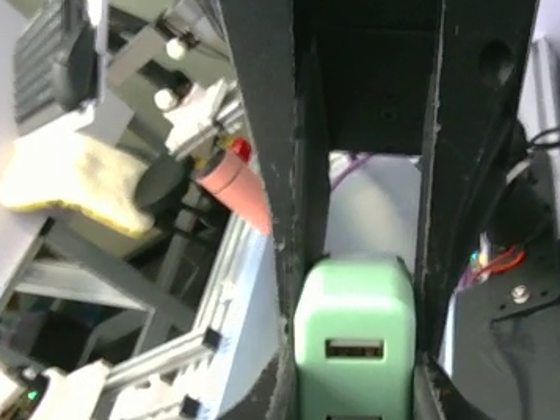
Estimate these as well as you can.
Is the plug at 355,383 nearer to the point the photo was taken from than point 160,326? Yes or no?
yes

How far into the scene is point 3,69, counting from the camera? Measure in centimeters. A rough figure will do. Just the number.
243

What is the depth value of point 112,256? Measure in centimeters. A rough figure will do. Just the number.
251

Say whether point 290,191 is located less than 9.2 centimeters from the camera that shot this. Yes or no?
no

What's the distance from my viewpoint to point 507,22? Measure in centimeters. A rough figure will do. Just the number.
13

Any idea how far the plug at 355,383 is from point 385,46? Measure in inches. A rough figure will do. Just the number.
3

